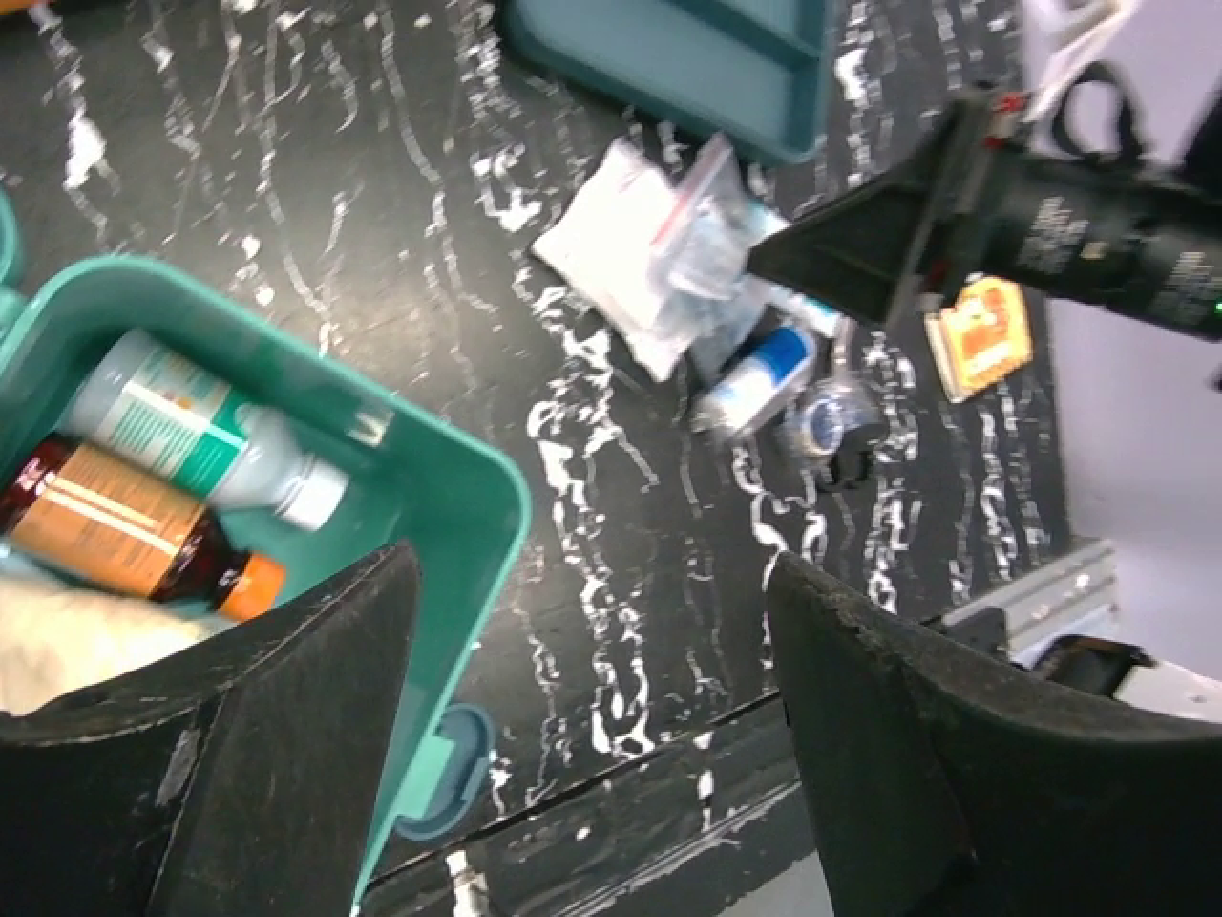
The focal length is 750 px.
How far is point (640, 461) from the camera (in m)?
0.440
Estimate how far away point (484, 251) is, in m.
0.387
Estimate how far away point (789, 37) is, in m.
0.471
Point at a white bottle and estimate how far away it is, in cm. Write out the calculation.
Pixel: (155, 409)
Edges: (186, 490), (235, 392)
Apparent size = √((235 − 186)² + (490 − 392)²) = 110 px
True size ≈ 4.2 cm
Distance = focal length × true size / apparent size = 750 × 4.2 / 110 = 28.6 cm
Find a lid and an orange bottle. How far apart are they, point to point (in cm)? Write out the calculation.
Lid: pixel (464, 726), depth ≈ 38.2 cm
Orange bottle: pixel (83, 511), depth ≈ 26.1 cm
Difference in the image plane ≈ 16.4 cm
Depth difference = 38.2 − 26.1 = 12.1 cm
Straight-line distance = √(difference in the image plane² + depth difference²) = √(16.4² + 12.1²) = 20.4 cm
